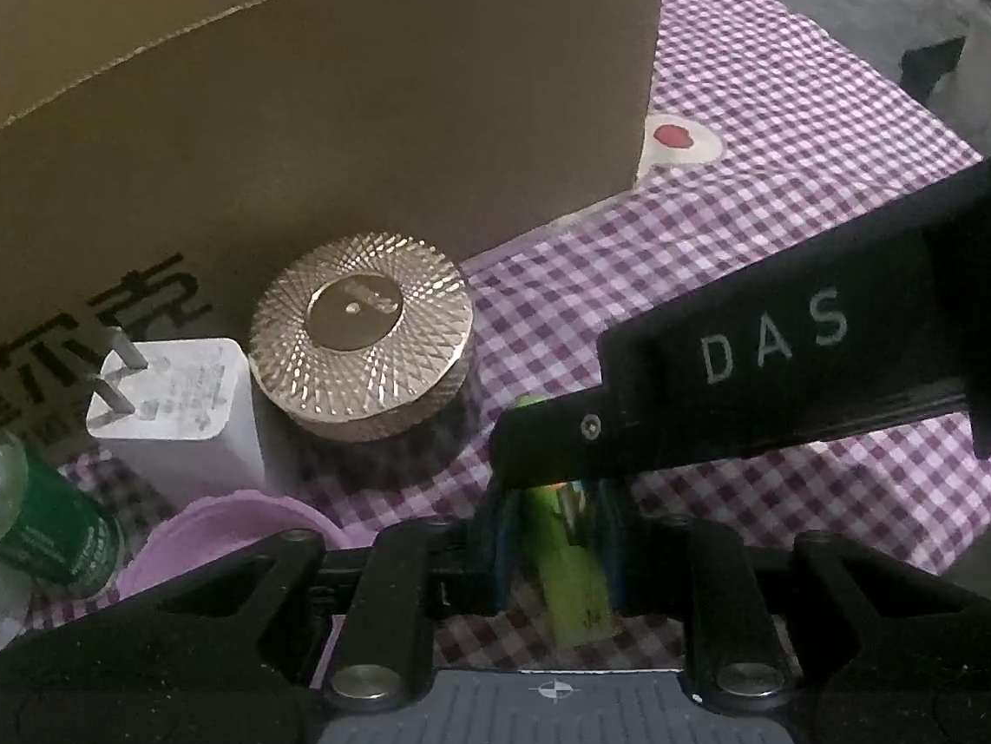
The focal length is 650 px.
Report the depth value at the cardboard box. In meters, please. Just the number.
0.143
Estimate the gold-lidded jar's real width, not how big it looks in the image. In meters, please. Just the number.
0.055
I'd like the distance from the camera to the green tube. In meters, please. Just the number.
0.141
